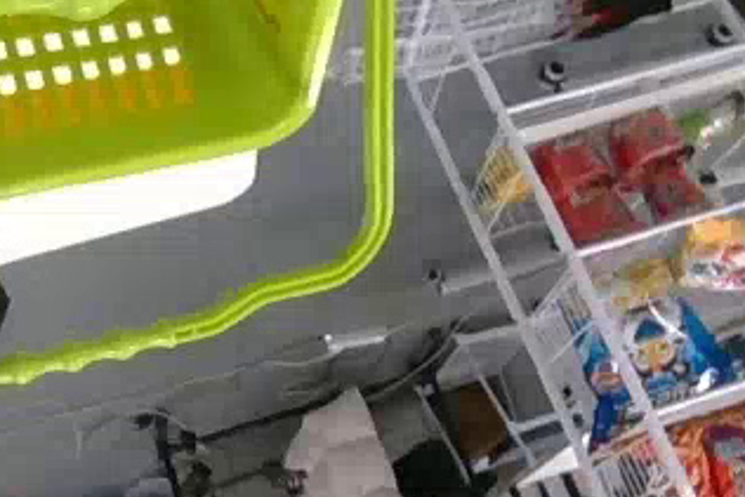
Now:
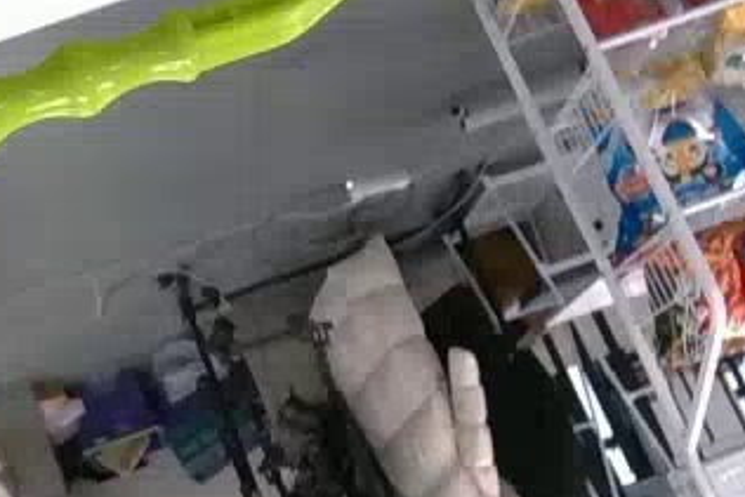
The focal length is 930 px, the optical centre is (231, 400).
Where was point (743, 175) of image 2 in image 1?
[709, 373]
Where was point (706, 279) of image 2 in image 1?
[677, 472]
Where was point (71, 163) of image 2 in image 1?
[63, 310]
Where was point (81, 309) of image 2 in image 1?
[58, 445]
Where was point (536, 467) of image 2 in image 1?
out of view
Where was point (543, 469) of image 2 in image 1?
out of view
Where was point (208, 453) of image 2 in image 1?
out of view
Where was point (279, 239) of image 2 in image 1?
[257, 385]
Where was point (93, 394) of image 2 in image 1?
out of view
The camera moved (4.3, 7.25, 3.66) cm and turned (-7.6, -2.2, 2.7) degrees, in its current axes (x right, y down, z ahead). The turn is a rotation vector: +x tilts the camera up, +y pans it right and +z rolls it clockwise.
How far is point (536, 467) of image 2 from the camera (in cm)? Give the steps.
Match in image 1: out of view, so can't triangulate
Depth by eye: about 321.3 cm
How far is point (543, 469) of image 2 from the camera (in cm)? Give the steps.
Match in image 1: out of view, so can't triangulate
Depth by eye: about 319.3 cm
